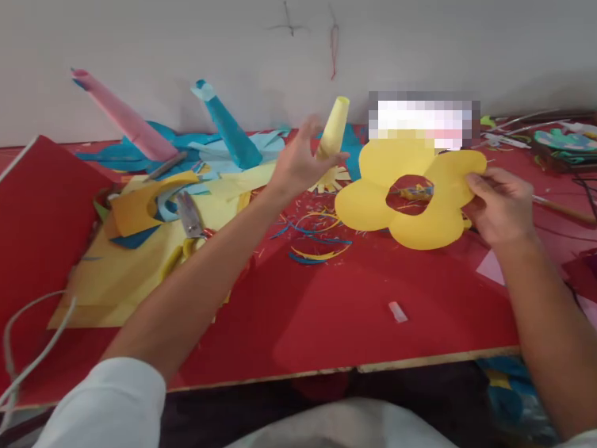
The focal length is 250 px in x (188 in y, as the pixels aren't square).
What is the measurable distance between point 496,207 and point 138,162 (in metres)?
0.626

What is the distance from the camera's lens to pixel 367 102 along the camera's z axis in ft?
1.579

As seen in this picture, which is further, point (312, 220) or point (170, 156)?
point (170, 156)

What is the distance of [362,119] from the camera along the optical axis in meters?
0.508

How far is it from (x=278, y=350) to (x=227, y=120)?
0.434 meters

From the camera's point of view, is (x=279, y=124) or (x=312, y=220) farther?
(x=279, y=124)

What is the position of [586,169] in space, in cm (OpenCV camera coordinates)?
(57.9, -14.3, 43.2)

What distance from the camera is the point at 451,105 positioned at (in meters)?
0.443

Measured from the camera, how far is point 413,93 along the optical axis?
450 mm

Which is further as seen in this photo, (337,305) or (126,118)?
(126,118)

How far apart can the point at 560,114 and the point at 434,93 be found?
0.371m

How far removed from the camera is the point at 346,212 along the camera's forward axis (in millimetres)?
346

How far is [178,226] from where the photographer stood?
441 millimetres

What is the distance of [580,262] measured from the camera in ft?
1.122

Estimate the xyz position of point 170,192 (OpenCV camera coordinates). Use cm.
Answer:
(-22.8, -7.7, 47.5)

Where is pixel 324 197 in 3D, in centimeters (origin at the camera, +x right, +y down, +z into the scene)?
(4.7, -6.3, 44.6)

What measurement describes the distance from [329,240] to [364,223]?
7.6 cm

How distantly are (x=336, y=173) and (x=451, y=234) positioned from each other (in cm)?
24.5

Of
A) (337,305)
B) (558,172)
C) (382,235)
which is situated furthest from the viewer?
(558,172)

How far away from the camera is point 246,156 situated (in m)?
0.475

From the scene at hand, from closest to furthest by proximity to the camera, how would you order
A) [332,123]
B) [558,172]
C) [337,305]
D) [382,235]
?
[332,123]
[337,305]
[382,235]
[558,172]

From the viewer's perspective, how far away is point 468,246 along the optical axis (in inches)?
14.71

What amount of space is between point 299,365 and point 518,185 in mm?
393
